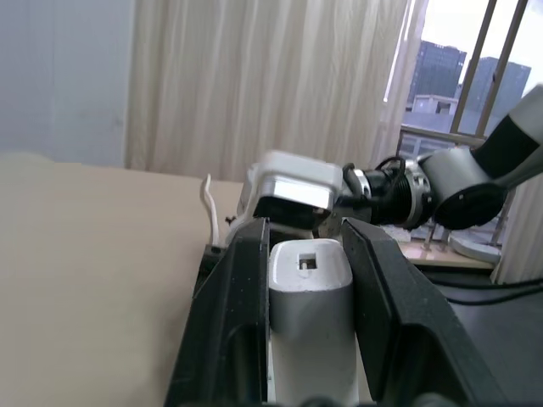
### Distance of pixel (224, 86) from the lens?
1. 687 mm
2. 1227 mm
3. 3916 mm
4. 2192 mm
2

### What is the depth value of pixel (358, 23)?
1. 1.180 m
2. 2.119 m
1

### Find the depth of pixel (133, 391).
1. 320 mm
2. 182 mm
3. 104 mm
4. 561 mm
2

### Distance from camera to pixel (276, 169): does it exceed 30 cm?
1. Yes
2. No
2

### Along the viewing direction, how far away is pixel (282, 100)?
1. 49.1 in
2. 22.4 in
1

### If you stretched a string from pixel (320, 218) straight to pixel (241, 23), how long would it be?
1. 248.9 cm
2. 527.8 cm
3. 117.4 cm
3

